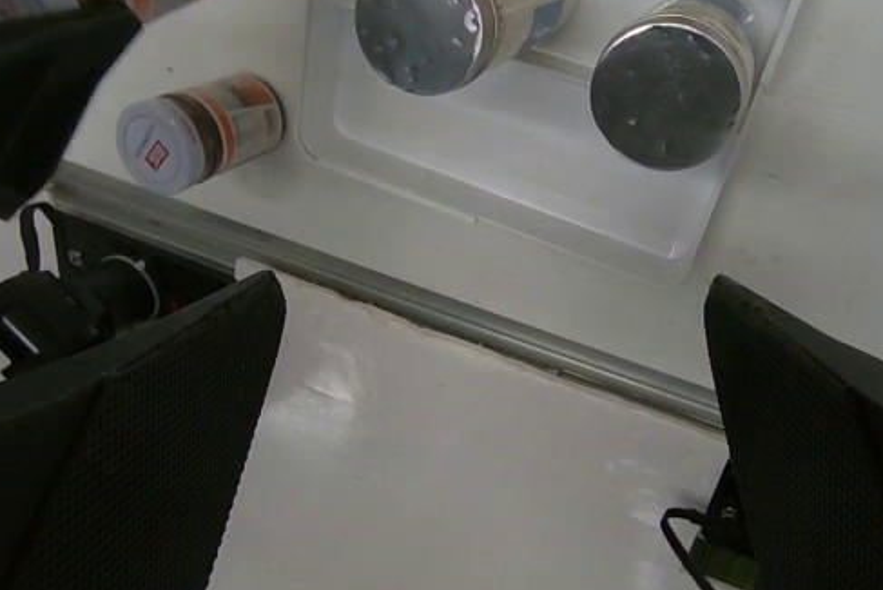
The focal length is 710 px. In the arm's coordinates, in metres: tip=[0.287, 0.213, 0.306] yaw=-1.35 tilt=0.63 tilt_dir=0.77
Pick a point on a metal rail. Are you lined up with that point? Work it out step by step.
Metal rail: pixel (488, 316)
Where the gripper would land if it went straight down: (636, 132)
Gap right in the image ~ -0.131 m
Gap up in the image ~ -0.191 m
Image right, in the arm's axes = (cos(yaw), sin(yaw)) = (cos(-1.35), sin(-1.35)) = (0.219, -0.976)
Image up, in the arm's axes = (-sin(yaw), cos(yaw)) = (0.976, 0.219)
Move = gap right * image right + gap up * image up = -0.131 * (0.219, -0.976) + (-0.191) * (0.976, 0.219) = (-0.215, 0.086) m
Goal = tip + move = (0.287, 0.213) + (-0.215, 0.086) = (0.072, 0.299) m
Distance to move = sqrt((-0.215)**2 + 0.086**2) = 0.232 m
Lined up (within 0.02 m)? 0.232 >= 0.02, so no
